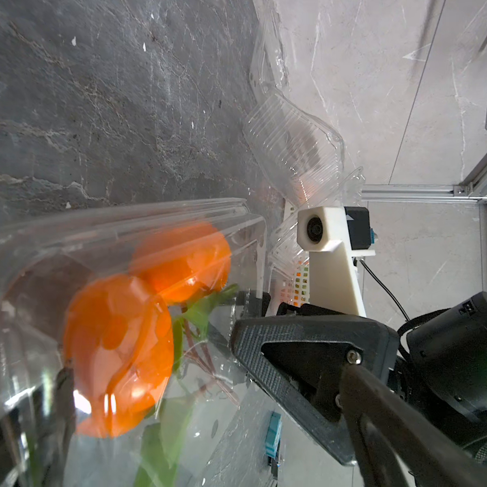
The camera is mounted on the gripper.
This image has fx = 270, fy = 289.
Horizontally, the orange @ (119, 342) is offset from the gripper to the left.
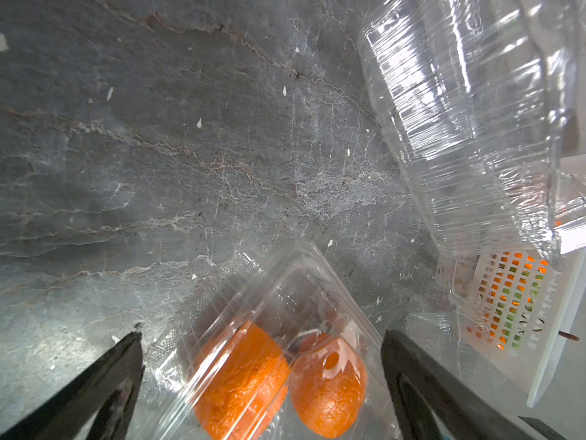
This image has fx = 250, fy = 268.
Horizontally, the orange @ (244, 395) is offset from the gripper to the left.
